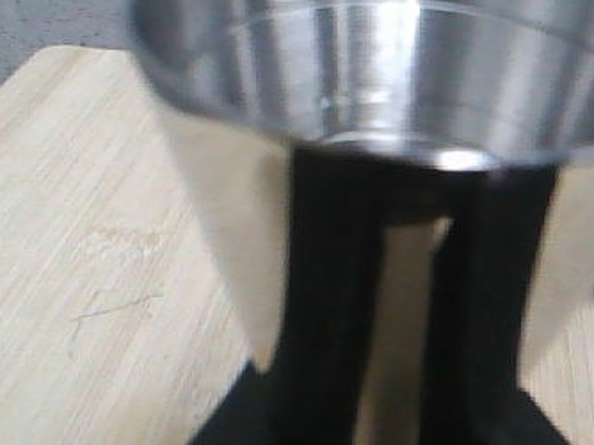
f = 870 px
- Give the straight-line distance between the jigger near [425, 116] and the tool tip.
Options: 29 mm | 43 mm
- 43 mm
